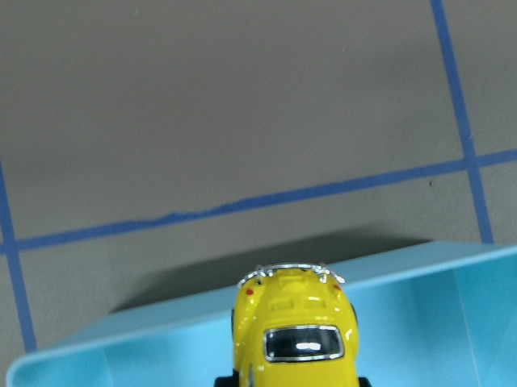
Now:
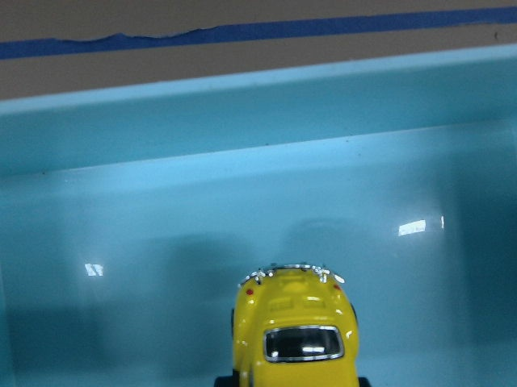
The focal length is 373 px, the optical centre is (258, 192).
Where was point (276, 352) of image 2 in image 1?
moved
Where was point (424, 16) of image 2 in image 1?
[380, 177]
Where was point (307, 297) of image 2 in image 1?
moved
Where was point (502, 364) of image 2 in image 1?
out of view
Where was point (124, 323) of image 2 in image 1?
out of view
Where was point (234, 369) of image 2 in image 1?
on the gripper
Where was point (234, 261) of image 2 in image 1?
hidden
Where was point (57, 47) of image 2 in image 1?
[133, 226]
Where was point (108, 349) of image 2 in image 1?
out of view
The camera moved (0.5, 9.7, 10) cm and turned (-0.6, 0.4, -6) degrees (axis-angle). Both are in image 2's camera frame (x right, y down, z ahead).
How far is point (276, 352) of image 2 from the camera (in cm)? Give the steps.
In image 1: it moved, so can't triangulate
Estimated depth ≈ 12.2 cm
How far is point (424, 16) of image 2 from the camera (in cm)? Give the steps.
In image 1: (380, 177)
Lens distortion: small
With the camera's turn undone = (380, 177) rotated by (0.6, -0.4, 6) degrees = (378, 186)
Disparity in y = 186 - 16 = 170 px
Pixels from centre = 186 - 192 = -6 px
Depth = (focal length * move down - pixels from centre * move ahead) / disparity = (373 * 9.7 - (-6) * 10) / 170 = (3618.1 - (-60)) / 170 = 3678.1 / 170 = 21.6 cm
